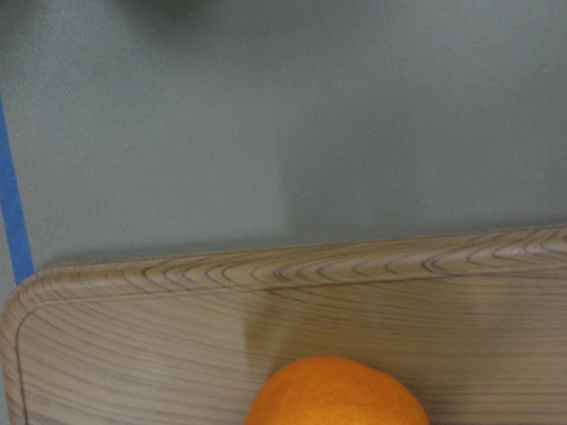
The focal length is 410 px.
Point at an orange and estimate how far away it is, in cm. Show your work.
Pixel: (320, 390)
Edges: (260, 390), (407, 390)
Span in the image = 407 − 260 = 147 px
True span ≈ 5.3 cm
Distance = focal length × true span ÷ span in the image = 410 × 5.3 ÷ 147 = 14.8 cm
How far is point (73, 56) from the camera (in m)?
0.18
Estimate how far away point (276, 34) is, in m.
0.17
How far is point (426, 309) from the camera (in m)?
0.16
